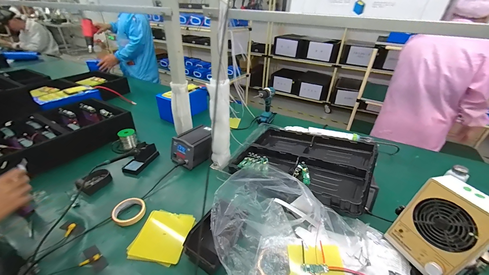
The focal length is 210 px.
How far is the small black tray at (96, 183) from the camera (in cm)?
77.7
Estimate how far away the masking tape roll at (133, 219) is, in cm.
65.7
